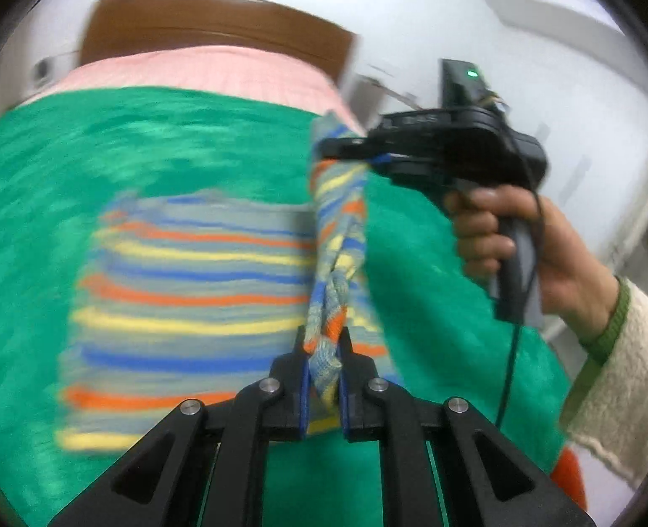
<question>How far from the camera would you say the spot at pixel 404,367 is?</question>
<answer>About 0.208 m</answer>
<question>Find a pink sheet and give the pixel. If something is missing from the image, reply null.</question>
<answer>196,69</answer>
